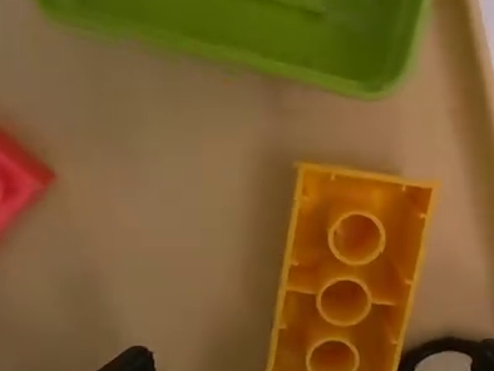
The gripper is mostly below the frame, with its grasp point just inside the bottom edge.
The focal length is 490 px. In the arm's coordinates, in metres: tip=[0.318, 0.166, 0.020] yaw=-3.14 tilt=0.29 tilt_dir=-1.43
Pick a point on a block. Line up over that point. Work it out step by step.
Block: pixel (357, 222)
Spot straight below the gripper: (318, 311)
Offset right in the image: about 0.009 m
Offset up in the image: about 0.022 m
Image right, in the arm's axes = (cos(yaw), sin(yaw)) = (cos(-3.14), sin(-3.14)) = (-1.000, -0.002)
Image up, in the arm's axes = (-sin(yaw), cos(yaw)) = (0.002, -1.000)
Move = offset right * image right + offset up * image up = 0.009 * (-1.000, -0.002) + 0.022 * (0.002, -1.000) = (-0.009, -0.022) m
Target = tip + move = (0.318, 0.166) + (-0.009, -0.022) = (0.309, 0.144) m
Distance to move = sqrt((-0.009)^2 + (-0.022)^2) = 0.024 m
Already lined up (within 0.02 m)? 0.024 >= 0.02, so no
